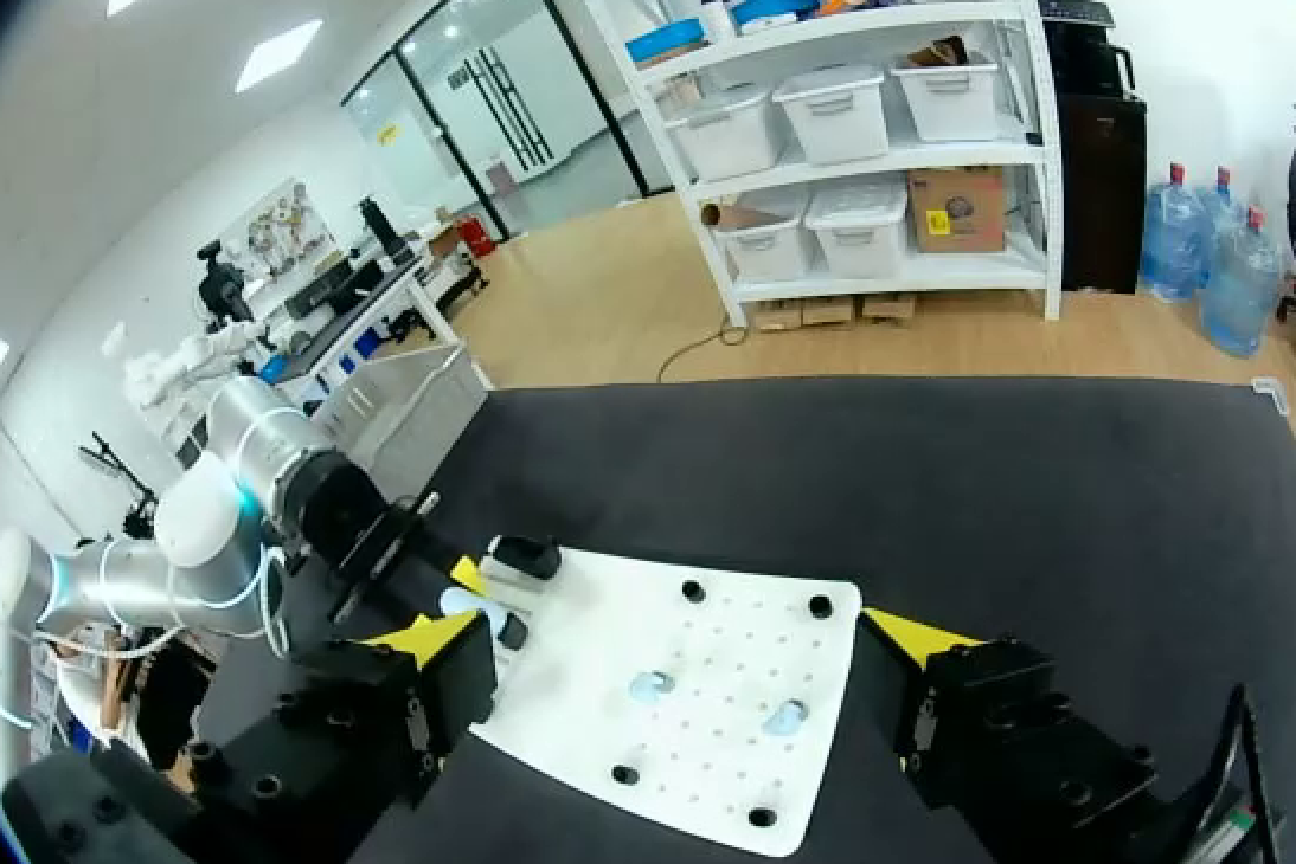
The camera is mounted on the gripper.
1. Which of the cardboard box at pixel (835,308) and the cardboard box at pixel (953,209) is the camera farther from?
The cardboard box at pixel (835,308).
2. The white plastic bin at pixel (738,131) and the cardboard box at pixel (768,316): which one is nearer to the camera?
The white plastic bin.
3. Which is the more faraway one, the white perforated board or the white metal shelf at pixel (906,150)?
The white metal shelf.
